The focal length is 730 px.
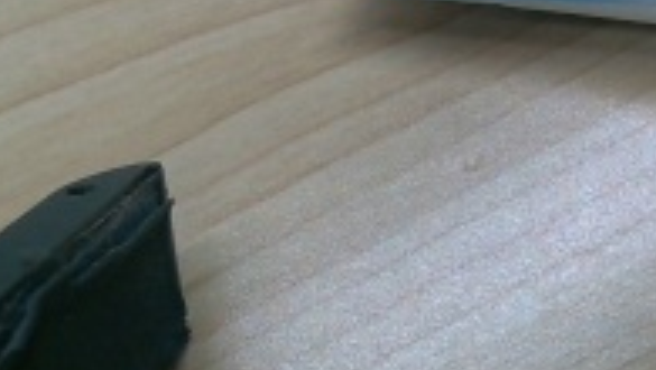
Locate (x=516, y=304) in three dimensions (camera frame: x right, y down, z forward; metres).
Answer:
(0.026, 0.017, 0.099)

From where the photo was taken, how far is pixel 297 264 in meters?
0.106

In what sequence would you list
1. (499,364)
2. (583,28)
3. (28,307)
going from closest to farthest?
(28,307)
(499,364)
(583,28)

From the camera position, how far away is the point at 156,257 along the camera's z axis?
0.290 ft

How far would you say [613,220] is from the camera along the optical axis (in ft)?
0.334

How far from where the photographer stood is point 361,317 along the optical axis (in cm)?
10.1

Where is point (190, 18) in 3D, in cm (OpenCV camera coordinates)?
(-2.2, -2.7, 12.8)

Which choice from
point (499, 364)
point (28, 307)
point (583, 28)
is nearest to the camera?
point (28, 307)

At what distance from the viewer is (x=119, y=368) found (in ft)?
0.266

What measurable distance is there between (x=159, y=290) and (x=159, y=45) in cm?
5.1

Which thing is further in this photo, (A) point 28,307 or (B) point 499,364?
(B) point 499,364

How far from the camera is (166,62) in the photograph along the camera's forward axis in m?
0.124

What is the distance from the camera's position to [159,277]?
8.9 centimetres

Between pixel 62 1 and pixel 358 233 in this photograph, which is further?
pixel 62 1

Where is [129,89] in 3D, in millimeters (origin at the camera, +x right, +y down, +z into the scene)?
(-30, -15, 123)

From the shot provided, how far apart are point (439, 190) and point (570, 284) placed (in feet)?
0.078

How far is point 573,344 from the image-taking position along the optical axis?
3.75 inches

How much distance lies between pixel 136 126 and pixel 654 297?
0.269ft

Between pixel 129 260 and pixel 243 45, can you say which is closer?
pixel 129 260

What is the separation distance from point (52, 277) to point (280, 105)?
0.177ft

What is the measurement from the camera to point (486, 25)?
119 millimetres

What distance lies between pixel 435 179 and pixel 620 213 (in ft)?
0.091
